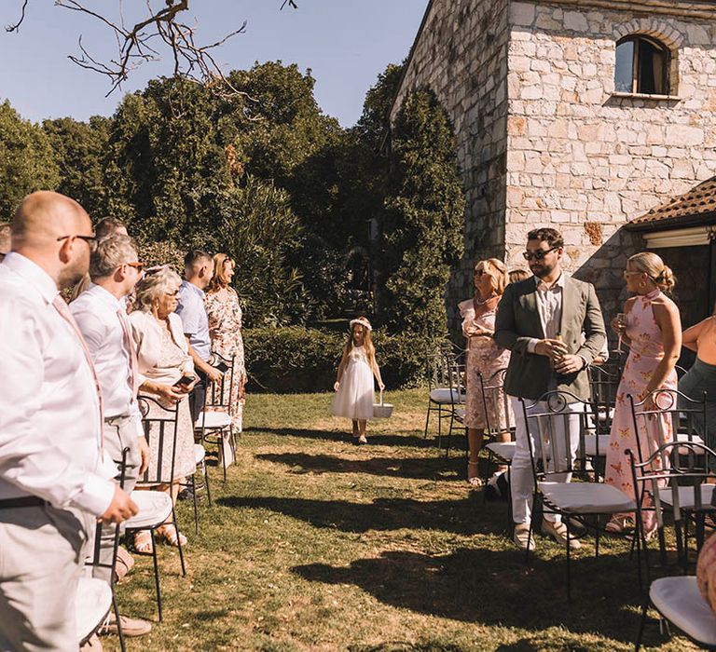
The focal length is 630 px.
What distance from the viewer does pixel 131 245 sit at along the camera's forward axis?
342 centimetres

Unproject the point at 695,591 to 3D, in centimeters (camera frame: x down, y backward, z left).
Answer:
(111, -262, -141)

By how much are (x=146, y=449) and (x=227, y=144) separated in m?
12.7

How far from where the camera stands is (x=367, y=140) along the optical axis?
2639cm

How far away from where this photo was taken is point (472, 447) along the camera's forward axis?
650 cm

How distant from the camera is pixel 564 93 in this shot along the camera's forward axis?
11.4 meters

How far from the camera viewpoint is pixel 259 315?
1455 cm

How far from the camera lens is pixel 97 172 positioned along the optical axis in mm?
15930

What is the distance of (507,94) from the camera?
11.3 meters

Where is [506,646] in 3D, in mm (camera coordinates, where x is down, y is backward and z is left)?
(1769, -3459, -819)

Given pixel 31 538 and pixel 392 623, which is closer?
pixel 31 538

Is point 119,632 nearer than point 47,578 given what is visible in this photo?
No

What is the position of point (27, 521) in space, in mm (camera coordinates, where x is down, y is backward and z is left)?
(605, -1946, 1024)

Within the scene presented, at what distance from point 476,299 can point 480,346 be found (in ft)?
1.86

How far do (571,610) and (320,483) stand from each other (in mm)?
3230

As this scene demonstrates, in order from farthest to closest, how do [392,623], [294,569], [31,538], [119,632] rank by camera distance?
[294,569] → [392,623] → [119,632] → [31,538]

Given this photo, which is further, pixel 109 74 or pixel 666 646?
pixel 109 74

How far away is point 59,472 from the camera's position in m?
1.93

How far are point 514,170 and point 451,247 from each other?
2.17 meters

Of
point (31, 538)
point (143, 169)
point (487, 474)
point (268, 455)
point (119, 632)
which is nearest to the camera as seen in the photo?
point (31, 538)

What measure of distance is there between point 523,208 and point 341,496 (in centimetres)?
726

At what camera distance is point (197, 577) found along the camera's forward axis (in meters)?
4.31

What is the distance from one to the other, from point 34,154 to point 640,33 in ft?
101
